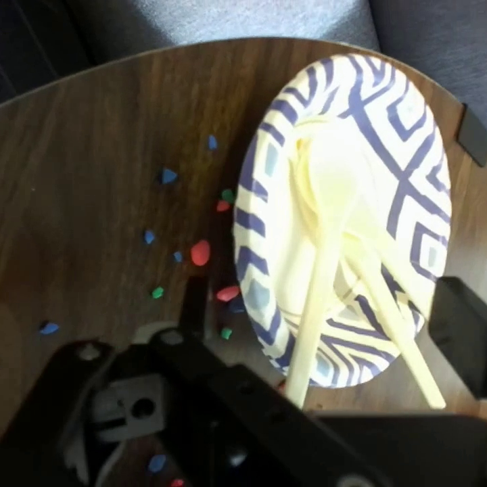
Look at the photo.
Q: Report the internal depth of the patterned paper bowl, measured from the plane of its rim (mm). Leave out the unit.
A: 34
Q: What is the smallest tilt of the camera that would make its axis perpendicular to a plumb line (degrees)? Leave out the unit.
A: 49
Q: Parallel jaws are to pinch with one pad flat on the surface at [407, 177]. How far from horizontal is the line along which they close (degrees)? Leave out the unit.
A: 30
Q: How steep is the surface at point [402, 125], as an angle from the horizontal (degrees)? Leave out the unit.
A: 57
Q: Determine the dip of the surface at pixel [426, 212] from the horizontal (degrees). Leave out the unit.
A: 50
